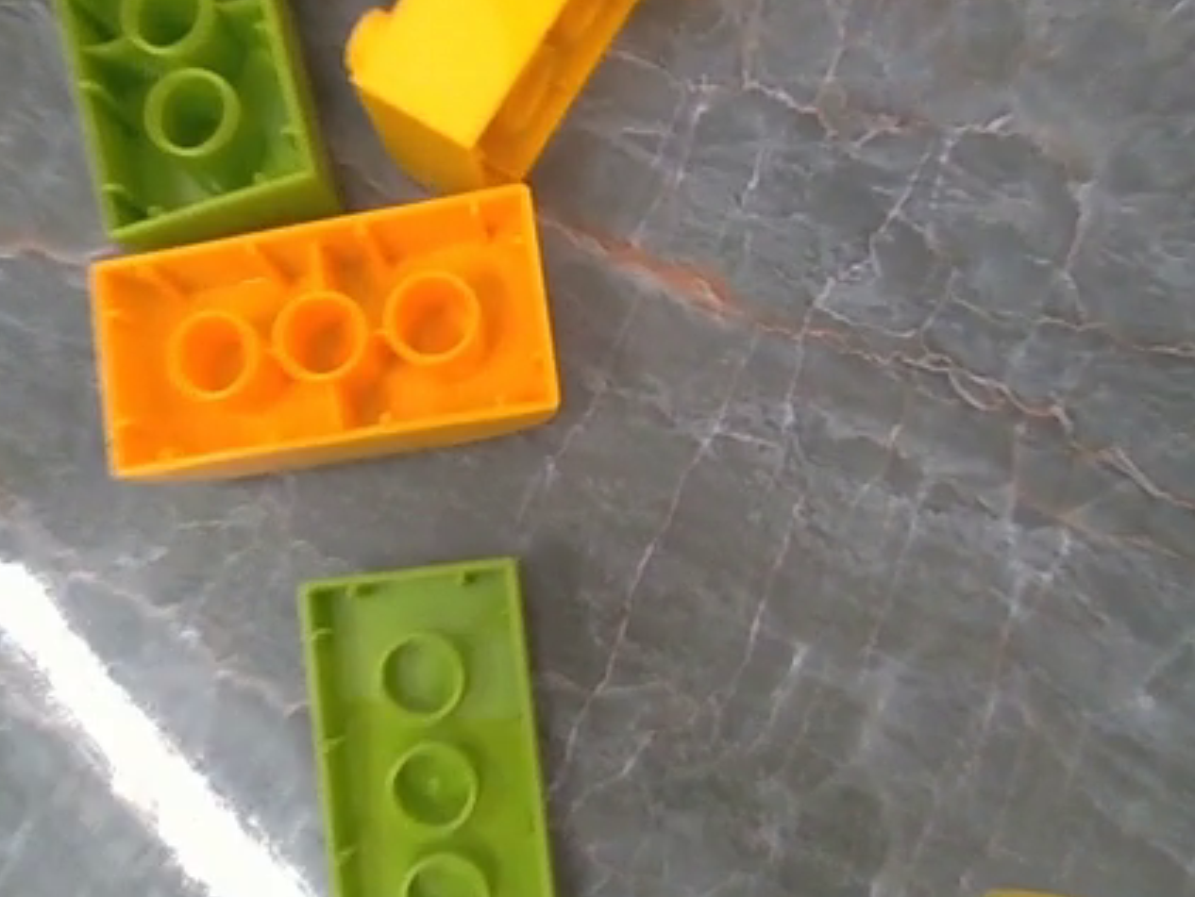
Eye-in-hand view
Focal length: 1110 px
Check the length of the orange brick at (318, 369).
A. 191 millimetres
B. 110 millimetres
C. 64 millimetres
D. 331 millimetres
-> C.
Looking at the picture, what's the actual width of the orange brick at (318, 369)?
A. 33 millimetres
B. 11 millimetres
C. 19 millimetres
-> A.
Tell me how far into the scene the orange brick at (318, 369) sits, measured from the camera.
A. 270 millimetres
B. 58 millimetres
C. 161 millimetres
D. 96 millimetres
-> C.
Let me know the depth of the lone green brick at (431, 788).
A. 162 millimetres
B. 237 millimetres
-> A.
